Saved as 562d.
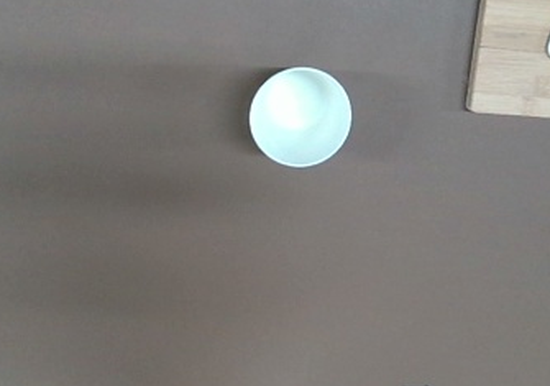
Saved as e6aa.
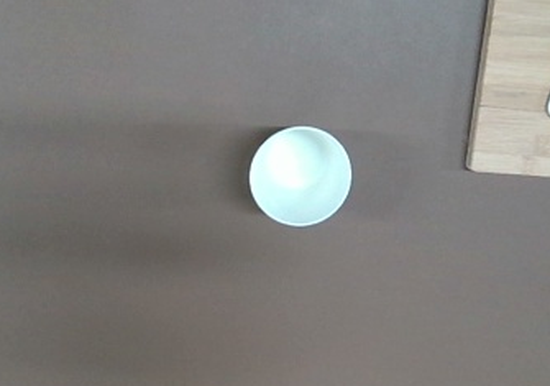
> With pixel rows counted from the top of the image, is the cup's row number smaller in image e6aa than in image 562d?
no
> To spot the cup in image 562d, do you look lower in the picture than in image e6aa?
no
